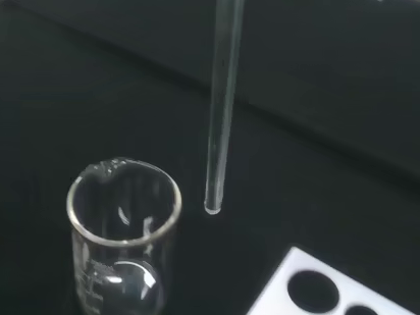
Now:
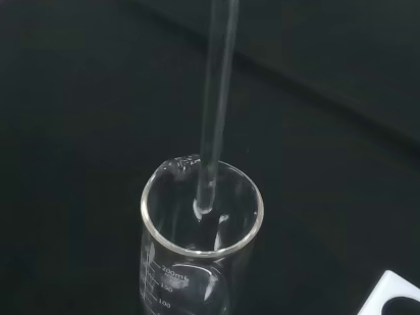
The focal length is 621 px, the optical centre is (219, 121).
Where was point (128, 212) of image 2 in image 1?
[66, 220]
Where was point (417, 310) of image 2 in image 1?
[319, 280]
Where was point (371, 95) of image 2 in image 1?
[294, 100]
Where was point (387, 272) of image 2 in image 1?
[293, 249]
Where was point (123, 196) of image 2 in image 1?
[61, 206]
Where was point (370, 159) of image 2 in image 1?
[293, 158]
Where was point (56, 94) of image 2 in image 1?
out of view
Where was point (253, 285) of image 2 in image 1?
[184, 278]
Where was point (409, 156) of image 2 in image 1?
[329, 153]
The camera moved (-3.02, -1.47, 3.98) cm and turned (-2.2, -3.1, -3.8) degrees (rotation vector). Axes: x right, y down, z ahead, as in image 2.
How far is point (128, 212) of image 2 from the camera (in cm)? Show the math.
Same point in image 1: (66, 220)
Lens distortion: small
Corrected for the turn = (66, 220) rotated by (2.2, 3.1, 3.8) degrees = (97, 186)
Disparity in x = 97 - 128 = -31 px
Pixels from centre = 97 - 219 = -122 px
Depth = (focal length * move right - pixels from centre * move ahead) / disparity = (621 * (-3.02) - (-122) * 3.98) / (-31) = (-1875.42 - (-485.56)) / (-31) = -1389.86 / (-31) = 44.8 cm
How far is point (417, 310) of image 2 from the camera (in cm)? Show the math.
Same point in image 1: (319, 280)
Lens distortion: small
Corrected for the turn = (319, 280) rotated by (2.2, 3.1, 3.8) degrees = (343, 264)
Disparity in x = 343 - 417 = -74 px
Pixels from centre = 343 - 219 = 124 px
Depth = (focal length * move right - pixels from centre * move ahead) / disparity = (621 * (-3.02) - 124 * 3.98) / (-74) = (-1875.42 - 493.52) / (-74) = -2368.94 / (-74) = 32.0 cm
